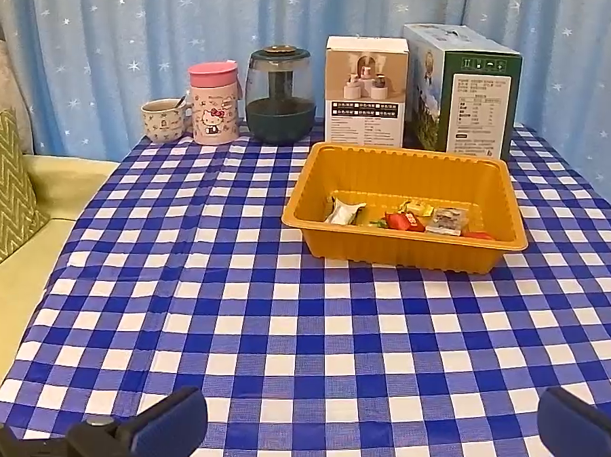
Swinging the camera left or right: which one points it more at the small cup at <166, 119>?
left
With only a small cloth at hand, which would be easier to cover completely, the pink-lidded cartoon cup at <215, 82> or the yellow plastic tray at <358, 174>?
the pink-lidded cartoon cup
